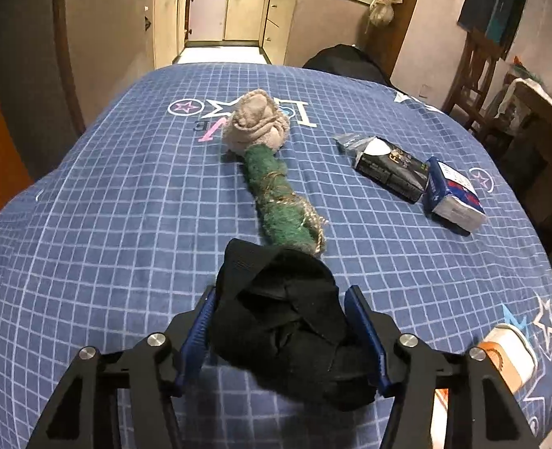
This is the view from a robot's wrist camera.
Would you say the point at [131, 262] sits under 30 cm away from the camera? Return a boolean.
true
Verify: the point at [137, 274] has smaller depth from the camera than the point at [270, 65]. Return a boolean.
true
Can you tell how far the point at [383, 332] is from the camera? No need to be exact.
roughly 8 cm
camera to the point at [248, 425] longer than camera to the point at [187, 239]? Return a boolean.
false
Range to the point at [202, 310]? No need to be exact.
roughly 9 cm
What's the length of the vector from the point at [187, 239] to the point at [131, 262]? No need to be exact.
roughly 4 cm
